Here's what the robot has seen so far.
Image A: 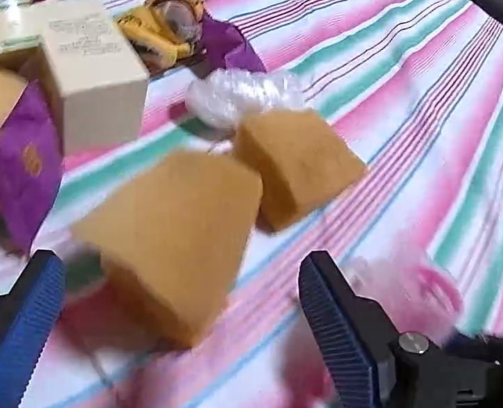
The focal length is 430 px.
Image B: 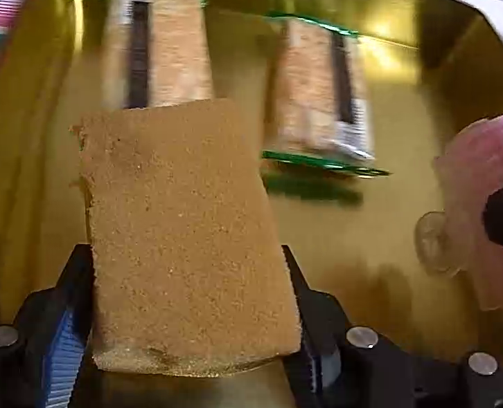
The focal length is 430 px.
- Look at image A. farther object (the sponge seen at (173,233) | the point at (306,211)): the point at (306,211)
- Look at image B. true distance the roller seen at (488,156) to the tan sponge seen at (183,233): 11 cm
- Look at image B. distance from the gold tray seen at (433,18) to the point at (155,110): 23 cm
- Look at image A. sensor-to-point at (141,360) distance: 18 cm
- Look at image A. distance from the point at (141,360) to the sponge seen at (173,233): 7 cm
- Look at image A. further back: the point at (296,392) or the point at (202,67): the point at (202,67)
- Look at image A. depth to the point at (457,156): 34 cm
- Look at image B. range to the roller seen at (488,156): 13 cm
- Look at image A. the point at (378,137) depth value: 32 cm
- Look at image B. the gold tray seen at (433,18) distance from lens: 25 cm
